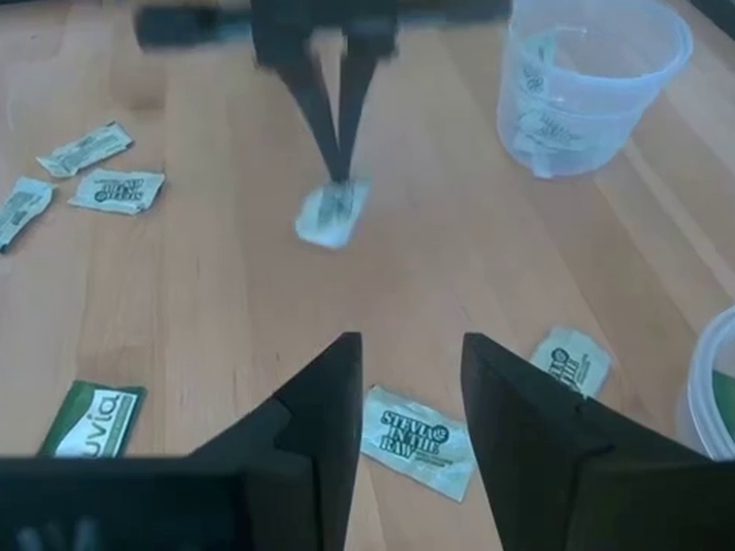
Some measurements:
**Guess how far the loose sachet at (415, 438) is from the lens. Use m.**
I'd say 0.238 meters.

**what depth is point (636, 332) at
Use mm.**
267 millimeters, roughly.

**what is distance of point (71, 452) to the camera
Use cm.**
23.7 centimeters.

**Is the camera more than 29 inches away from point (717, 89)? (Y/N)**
N

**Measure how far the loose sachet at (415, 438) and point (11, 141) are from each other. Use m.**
I get 0.369 meters.

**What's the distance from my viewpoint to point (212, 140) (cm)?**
About 36.6 centimeters from the camera.

